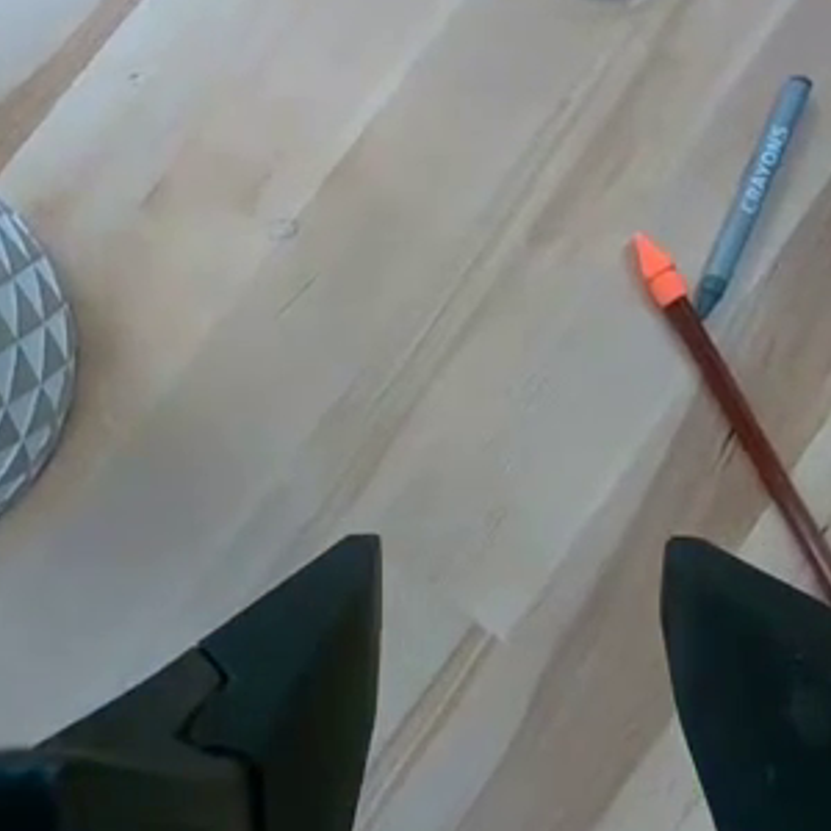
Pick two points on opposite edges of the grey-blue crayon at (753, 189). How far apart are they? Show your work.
Physical size ≈ 8.8 cm
Endpoints: (701, 313), (801, 76)
Apparent size = √((801 − 701)² + (313 − 76)²) = 257 px
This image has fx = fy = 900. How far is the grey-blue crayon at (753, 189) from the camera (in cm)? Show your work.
Distance = focal length × physical size ÷ apparent size = 900 × 8.8 ÷ 257 = 30.8 cm
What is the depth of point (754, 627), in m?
0.080
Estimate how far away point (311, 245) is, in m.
0.292
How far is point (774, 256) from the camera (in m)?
0.295
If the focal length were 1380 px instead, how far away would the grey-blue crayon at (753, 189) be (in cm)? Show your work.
Distance = focal length × physical size ÷ apparent size = 1380 × 8.8 ÷ 257 = 47.3 cm
